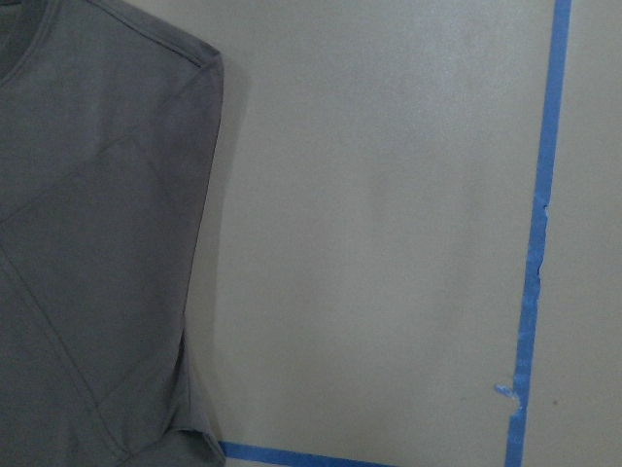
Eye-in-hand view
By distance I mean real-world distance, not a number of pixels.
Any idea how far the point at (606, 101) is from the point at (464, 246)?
~12.7 cm.
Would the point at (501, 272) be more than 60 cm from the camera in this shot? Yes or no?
No.
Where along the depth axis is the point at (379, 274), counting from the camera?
~28.6 cm.
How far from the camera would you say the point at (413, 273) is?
~28.4 cm.
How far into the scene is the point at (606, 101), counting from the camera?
~28.0 cm.
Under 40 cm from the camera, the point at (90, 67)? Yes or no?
Yes.
